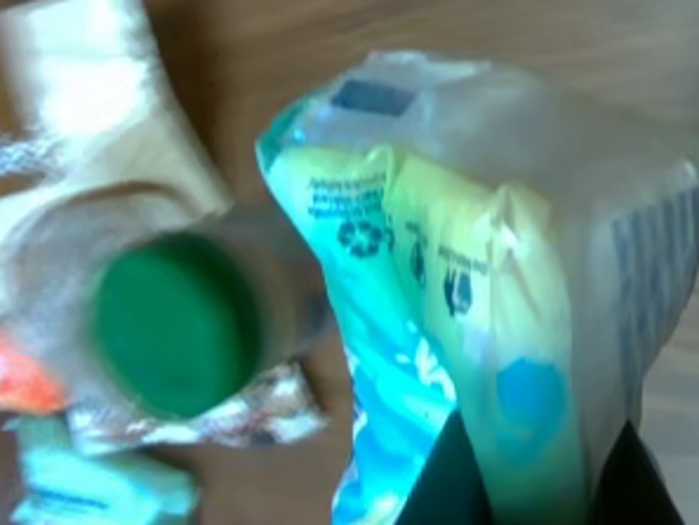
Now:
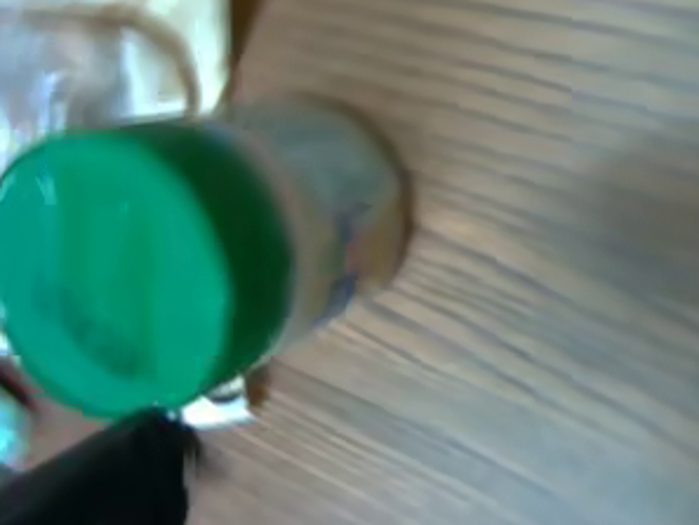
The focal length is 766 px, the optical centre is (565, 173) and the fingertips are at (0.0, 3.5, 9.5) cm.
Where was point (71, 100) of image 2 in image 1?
[124, 246]
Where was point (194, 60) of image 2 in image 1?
[190, 195]
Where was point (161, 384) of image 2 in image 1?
[203, 387]
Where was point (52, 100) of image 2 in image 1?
[114, 250]
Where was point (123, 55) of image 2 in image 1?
[141, 208]
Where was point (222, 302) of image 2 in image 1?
[211, 323]
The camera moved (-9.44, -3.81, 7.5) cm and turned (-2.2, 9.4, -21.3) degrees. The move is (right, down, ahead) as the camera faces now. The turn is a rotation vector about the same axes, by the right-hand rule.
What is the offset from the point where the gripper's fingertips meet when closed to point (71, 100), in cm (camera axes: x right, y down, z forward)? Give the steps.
Match in image 1: (124, 246)
Lens distortion: small
With the camera's turn undone = (124, 246) rotated by (2.2, -9.4, 21.3) degrees = (-51, 14)
Parallax in x = -51 - 71 = -122 px
Pixels from centre = -51 - 565 = -616 px
Depth = (focal length * move right - pixels from centre * move ahead) / parallax = (766 * (-9.44) - (-616) * 7.5) / (-122) = (-7231.04 - (-4620)) / (-122) = -2611.04 / (-122) = 21.4 cm
Right of the camera = (x - centre x) * depth / focal length = (71 - 565) * 21.4 / 766 = -13.8 cm
Down from the camera = (y - centre y) * depth / focal length = (100 - 173) * 21.4 / 766 = -2.0 cm
Offset = (right, down, depth) - fingertips = (-13.8, -2.0, 21.4) - (0.0, 3.5, 9.5) = (-13.8, -5.5, 11.9) cm
Would the fingertips close on that exact spot? no
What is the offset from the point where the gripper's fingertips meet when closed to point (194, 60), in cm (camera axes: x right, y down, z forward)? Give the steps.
Match in image 1: (190, 195)
Lens distortion: small
With the camera's turn undone = (190, 195) rotated by (2.2, -9.4, 21.3) degrees = (46, -10)
Parallax in x = 46 - 194 = -148 px
Pixels from centre = 46 - 565 = -519 px
Depth = (focal length * move right - pixels from centre * move ahead) / parallax = (766 * (-9.44) - (-519) * 7.5) / (-148) = (-7231.04 - (-3892.5)) / (-148) = -3338.54 / (-148) = 22.6 cm
Right of the camera = (x - centre x) * depth / focal length = (194 - 565) * 22.6 / 766 = -10.9 cm
Down from the camera = (y - centre y) * depth / focal length = (60 - 173) * 22.6 / 766 = -3.3 cm
Offset = (right, down, depth) - fingertips = (-10.9, -3.3, 22.6) - (0.0, 3.5, 9.5) = (-10.9, -6.8, 13.1) cm
Would the fingertips close on that exact spot? no
